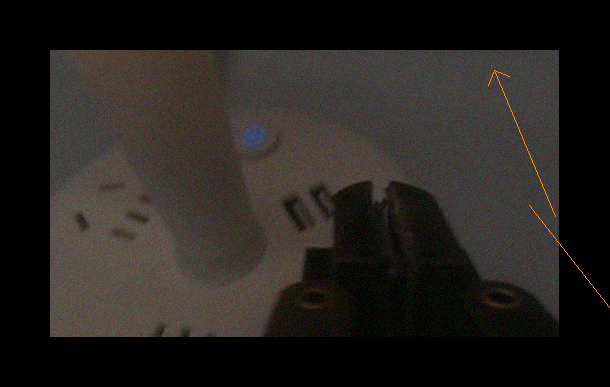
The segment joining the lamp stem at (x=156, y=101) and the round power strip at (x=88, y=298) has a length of 6.6 cm.
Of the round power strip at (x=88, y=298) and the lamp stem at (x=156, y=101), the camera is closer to the lamp stem.
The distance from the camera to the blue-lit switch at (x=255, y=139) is 15.2 cm.
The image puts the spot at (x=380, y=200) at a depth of 12.6 cm.
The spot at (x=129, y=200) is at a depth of 14.2 cm.
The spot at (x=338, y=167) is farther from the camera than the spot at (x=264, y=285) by 2.5 cm.
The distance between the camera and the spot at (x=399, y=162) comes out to 18.5 cm.
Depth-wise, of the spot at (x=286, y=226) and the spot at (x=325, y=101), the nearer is the spot at (x=286, y=226).
